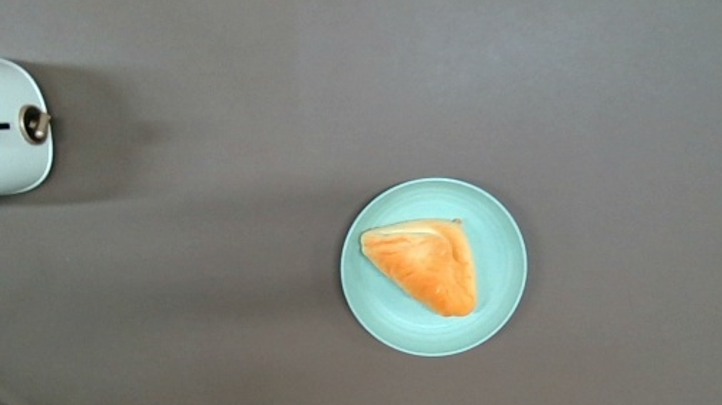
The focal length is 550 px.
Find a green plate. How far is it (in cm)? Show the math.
Location: (398, 321)
Opposite edges: (341, 267), (525, 267)
Span in pixels = 525 - 341 = 184 px
Actual span ~ 19.9 cm
Depth = focal length * actual span / span in pixels = 550 * 19.9 / 184 = 59.5 cm
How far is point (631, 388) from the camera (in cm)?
64.4
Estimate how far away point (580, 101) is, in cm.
57.0
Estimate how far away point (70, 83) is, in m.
0.57
